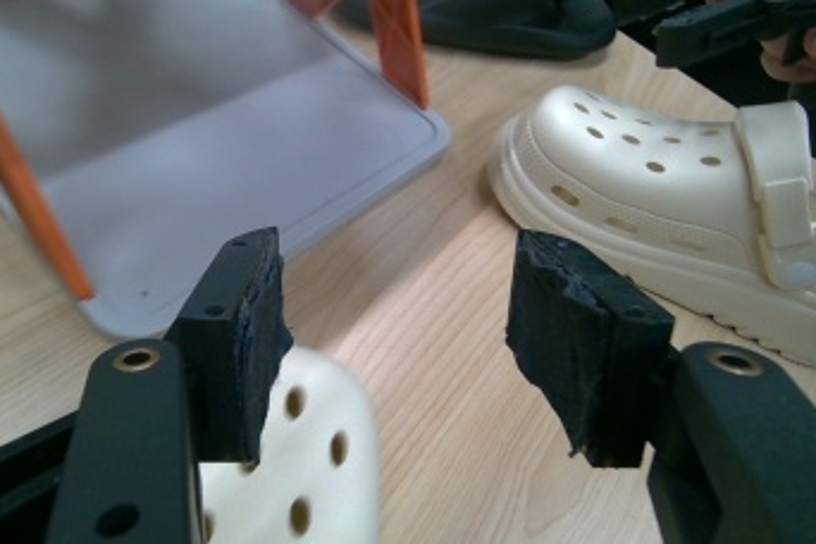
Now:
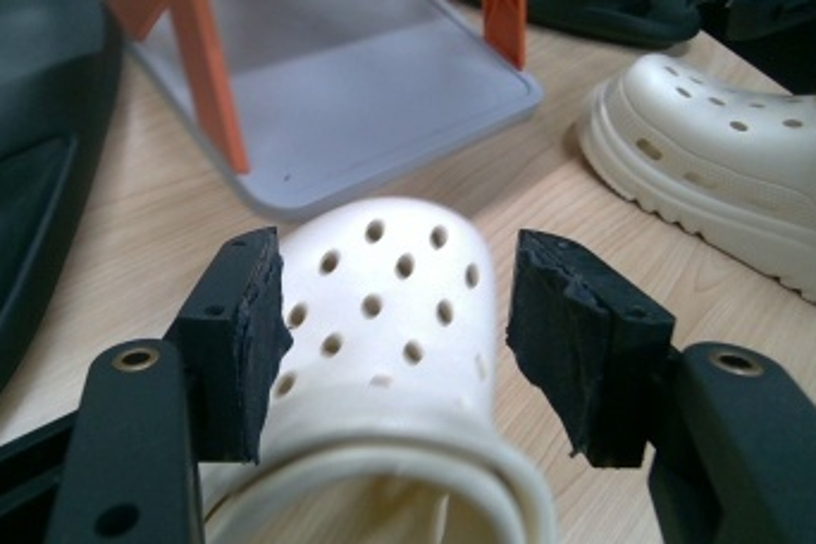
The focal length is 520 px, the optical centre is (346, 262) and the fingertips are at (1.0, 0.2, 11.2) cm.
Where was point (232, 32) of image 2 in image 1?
[80, 106]
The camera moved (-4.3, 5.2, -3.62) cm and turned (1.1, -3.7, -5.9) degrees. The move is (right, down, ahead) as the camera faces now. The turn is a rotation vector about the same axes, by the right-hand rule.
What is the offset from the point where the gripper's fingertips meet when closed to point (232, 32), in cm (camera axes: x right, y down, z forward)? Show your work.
In image 1: (80, 106)
Lens distortion: small
With the camera's turn undone = (80, 106) rotated by (-1.1, 3.7, 5.9) degrees = (139, 97)
Shift in x = 139 - 232 = -93 px
Pixels from centre = 139 - 346 = -207 px
Depth = (focal length · move right - pixels from centre · move ahead) / shift = (520 · (-4.3) - (-207) · (-3.62)) / (-93) = (-2236 - 749.34) / (-93) = -2985.34 / (-93) = 32.1 cm
Right of the camera ≈ -7.1 cm
Down from the camera ≈ -14.4 cm
From the fingertips = (right, down, depth) - fingertips = (-7.1, -14.4, 32.1) - (1.0, 0.2, 11.2) = (-8.1, -14.6, 20.9) cm
Between the fingers? no
